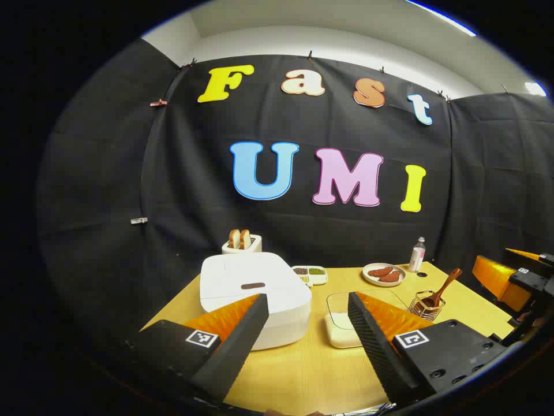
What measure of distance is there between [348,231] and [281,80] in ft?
3.235

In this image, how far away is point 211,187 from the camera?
2.881ft

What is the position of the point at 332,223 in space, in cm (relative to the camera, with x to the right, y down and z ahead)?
(26.3, 8.2, 84.2)

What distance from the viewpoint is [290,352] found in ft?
1.025

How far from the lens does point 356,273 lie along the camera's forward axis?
0.723 metres

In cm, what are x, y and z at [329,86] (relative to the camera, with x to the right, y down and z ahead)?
(25.0, -75.7, 76.8)

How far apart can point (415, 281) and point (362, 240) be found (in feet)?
1.174

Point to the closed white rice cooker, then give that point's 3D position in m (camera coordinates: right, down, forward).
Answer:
(281, 301), at (0.003, 0.197, 0.302)

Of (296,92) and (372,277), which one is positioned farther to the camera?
(296,92)

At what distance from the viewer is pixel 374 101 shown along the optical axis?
74.8 centimetres

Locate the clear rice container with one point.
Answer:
(347,323)

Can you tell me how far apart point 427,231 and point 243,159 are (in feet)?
3.527

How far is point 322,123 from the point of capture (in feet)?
2.647

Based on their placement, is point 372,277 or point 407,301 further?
point 372,277

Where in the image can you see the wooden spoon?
(442, 287)

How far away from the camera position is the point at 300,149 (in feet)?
2.750

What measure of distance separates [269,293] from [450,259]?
40.82 inches

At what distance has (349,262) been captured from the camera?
843mm

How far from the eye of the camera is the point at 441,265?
70.3 centimetres
